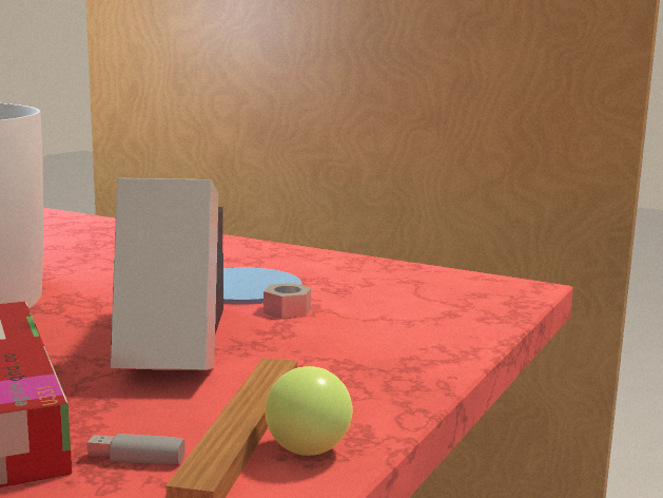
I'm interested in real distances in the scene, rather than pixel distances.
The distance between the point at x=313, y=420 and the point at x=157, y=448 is 0.075 meters.
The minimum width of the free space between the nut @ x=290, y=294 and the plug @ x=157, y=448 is 0.217 meters.
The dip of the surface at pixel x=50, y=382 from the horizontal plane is 0°.
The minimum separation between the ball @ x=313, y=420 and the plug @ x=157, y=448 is 0.040 meters.
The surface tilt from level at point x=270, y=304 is 90°.
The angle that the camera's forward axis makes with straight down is 76°.
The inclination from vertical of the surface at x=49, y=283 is 90°.
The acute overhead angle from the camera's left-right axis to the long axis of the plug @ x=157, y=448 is 5°.
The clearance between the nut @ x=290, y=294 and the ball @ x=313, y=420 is 0.187 meters.
